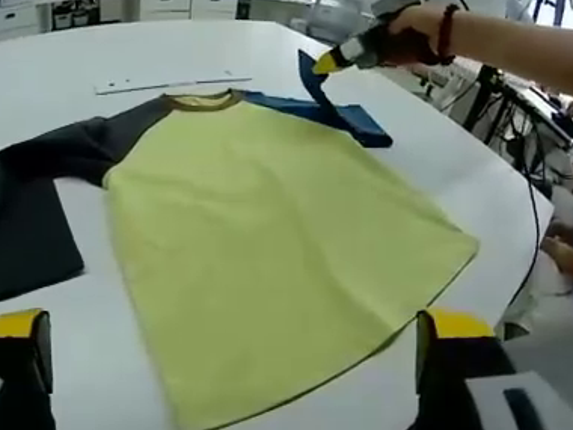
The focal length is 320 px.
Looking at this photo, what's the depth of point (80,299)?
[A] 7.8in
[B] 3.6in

[A] 7.8in

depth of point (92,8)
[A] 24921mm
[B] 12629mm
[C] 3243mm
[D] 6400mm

[C] 3243mm

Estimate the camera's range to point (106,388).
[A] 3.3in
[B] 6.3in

[B] 6.3in

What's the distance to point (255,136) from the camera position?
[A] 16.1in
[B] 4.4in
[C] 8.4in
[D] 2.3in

[A] 16.1in

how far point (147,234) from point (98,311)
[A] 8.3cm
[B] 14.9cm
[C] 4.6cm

[A] 8.3cm

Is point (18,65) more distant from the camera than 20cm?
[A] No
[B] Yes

[B] Yes

